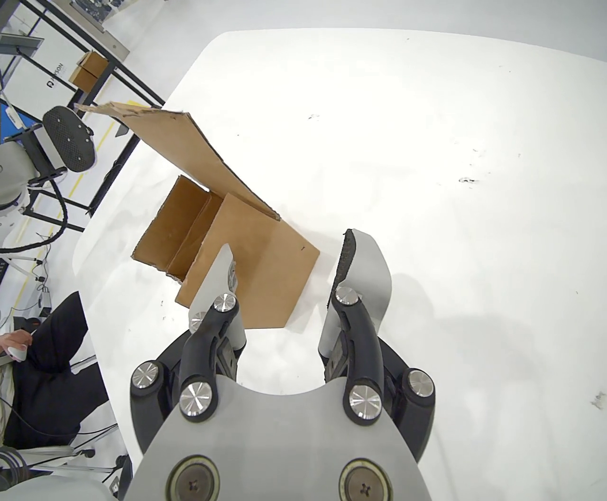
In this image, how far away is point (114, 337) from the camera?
12.76 inches

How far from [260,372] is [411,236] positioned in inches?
7.10

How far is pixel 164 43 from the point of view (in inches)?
83.85

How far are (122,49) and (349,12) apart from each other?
287.5cm

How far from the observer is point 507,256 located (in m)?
0.15

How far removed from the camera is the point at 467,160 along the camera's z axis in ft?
0.58

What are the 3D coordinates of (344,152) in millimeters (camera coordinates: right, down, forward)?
(51, -87, 236)

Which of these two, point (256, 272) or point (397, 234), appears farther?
point (397, 234)

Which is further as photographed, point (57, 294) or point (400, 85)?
point (57, 294)

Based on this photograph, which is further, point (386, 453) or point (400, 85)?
point (400, 85)

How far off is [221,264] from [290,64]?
0.34 metres

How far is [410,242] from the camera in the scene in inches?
7.07

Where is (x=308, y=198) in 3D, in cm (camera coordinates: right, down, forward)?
(1.4, -4.0, 24.0)

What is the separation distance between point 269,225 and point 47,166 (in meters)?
0.24

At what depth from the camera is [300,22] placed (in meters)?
1.35

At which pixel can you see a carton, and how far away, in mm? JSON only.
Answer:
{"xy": [266, 252], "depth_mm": 162}

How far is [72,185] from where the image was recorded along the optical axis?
2.04 m

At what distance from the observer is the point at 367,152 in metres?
0.22
